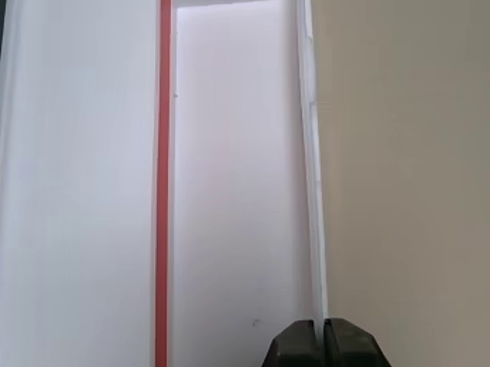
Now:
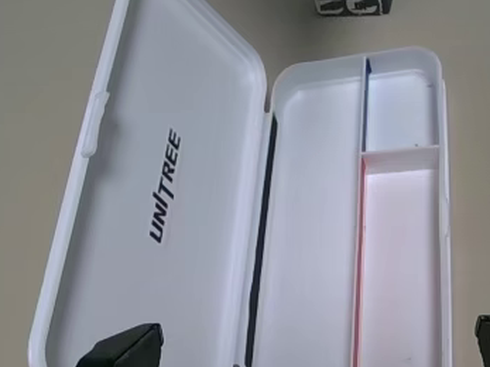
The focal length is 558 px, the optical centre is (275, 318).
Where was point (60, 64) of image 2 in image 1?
out of view
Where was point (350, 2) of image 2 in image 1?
out of view
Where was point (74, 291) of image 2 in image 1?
out of view
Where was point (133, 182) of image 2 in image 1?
out of view
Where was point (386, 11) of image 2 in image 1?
out of view
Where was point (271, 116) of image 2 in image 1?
out of view
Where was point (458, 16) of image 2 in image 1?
out of view
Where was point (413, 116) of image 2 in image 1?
out of view
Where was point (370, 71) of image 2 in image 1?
out of view
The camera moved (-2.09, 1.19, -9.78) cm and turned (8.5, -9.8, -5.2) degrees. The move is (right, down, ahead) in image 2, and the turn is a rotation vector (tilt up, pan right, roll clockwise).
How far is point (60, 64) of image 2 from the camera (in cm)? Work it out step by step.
In image 1: out of view, so can't triangulate
Depth by eye ≈ 37.2 cm
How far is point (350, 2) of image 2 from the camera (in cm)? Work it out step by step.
In image 1: out of view, so can't triangulate
Depth by eye ≈ 31.4 cm
